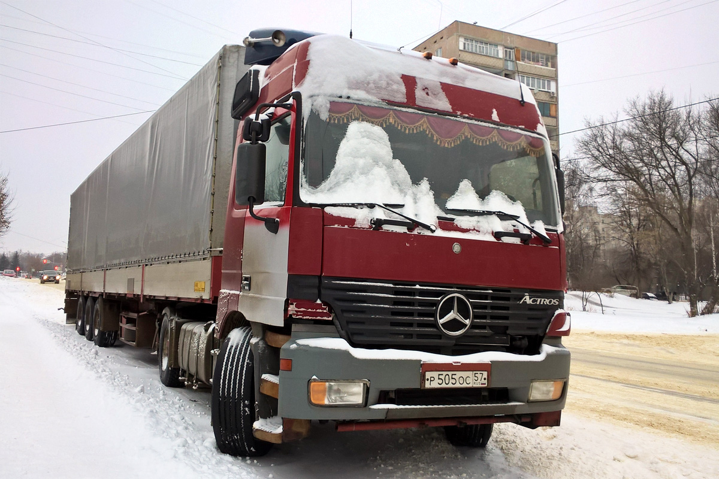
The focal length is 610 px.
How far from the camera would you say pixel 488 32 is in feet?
187

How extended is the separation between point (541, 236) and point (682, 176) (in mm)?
32178

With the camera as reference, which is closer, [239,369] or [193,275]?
[239,369]

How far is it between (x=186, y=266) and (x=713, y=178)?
3244 centimetres

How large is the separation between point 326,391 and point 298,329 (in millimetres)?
426

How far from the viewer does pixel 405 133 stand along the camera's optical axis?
4.38 metres

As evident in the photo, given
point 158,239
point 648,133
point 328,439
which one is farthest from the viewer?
point 648,133

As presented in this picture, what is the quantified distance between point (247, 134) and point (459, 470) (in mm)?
2930

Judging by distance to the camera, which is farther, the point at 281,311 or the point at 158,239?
the point at 158,239

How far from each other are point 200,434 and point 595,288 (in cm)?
4801

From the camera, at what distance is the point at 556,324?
177 inches

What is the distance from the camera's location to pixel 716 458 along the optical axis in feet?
16.5

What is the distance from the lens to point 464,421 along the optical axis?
408cm

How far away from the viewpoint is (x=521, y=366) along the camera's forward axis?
4.16m

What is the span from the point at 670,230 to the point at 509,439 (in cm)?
3577

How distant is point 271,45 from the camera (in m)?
5.73

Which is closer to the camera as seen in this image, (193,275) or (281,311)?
(281,311)

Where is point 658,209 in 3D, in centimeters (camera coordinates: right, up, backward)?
(1591, 158, -3228)

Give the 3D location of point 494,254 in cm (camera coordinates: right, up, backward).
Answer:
(94, -11, -423)

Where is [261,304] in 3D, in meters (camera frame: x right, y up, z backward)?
(-0.68, -0.45, -4.20)

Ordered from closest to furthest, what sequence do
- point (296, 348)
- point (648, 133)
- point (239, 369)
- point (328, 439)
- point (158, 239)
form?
point (296, 348), point (239, 369), point (328, 439), point (158, 239), point (648, 133)

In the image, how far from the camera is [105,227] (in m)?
11.4

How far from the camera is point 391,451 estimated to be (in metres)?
5.02
